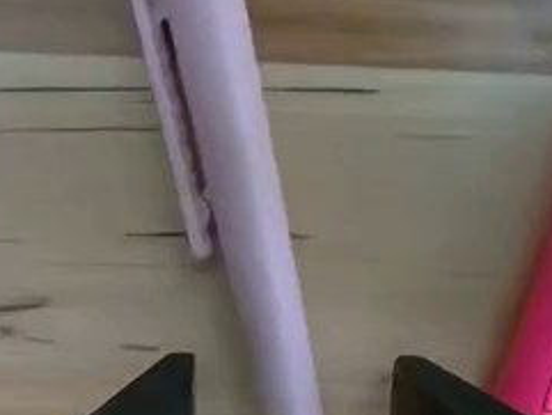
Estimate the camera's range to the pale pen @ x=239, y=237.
10.1 centimetres.
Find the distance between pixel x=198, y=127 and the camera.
9.7 centimetres.
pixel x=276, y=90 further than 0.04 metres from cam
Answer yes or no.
Yes.
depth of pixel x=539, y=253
10.6 centimetres.
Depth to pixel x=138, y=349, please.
11.0 centimetres.
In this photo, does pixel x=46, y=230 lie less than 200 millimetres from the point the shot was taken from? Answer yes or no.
Yes.
